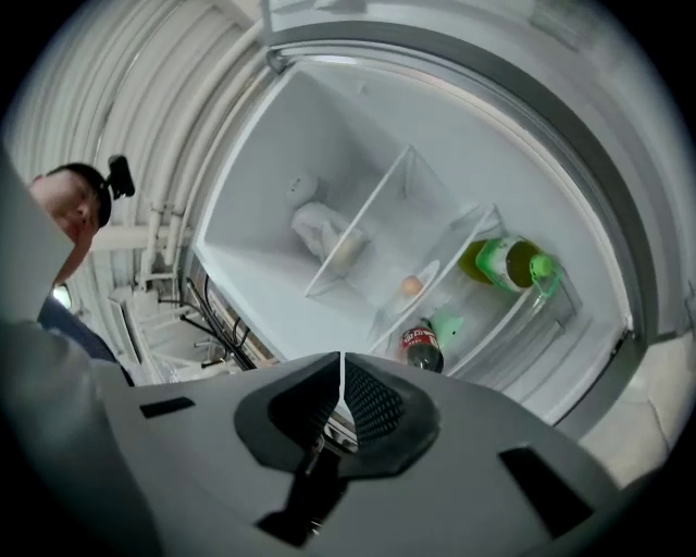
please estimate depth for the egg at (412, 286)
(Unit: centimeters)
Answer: 33.0 cm.
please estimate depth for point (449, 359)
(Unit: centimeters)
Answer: 52.3 cm.
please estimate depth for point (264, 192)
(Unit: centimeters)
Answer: 33.5 cm.
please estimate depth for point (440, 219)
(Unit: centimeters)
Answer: 50.3 cm.
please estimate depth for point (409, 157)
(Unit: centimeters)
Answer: 30.6 cm.
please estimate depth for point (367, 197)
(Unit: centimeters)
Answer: 57.6 cm.
